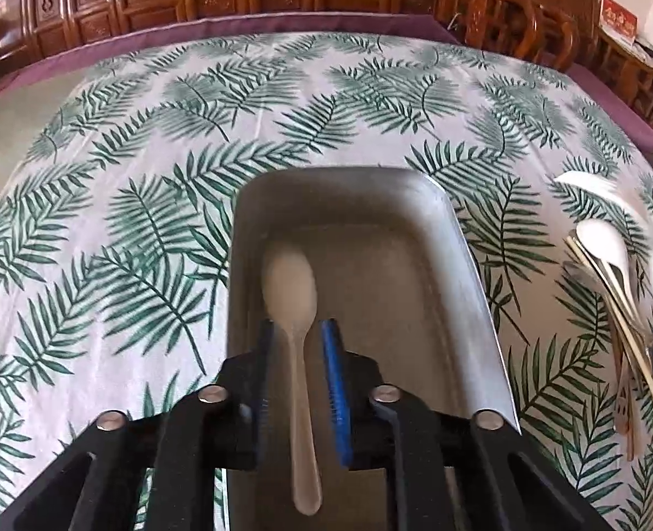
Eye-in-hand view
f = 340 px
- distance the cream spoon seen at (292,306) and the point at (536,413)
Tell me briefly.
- Somewhere around 17cm.
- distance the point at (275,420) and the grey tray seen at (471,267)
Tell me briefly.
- Somewhere around 13cm.
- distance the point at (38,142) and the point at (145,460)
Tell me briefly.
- Somewhere around 44cm.
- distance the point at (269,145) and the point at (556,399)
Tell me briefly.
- Somewhere around 31cm.
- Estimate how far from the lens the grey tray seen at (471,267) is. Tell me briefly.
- The depth is 16cm.
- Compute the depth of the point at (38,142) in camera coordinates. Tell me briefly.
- Roughly 29cm from the viewpoint.
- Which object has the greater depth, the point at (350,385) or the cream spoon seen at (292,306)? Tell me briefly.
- It's the cream spoon seen at (292,306).
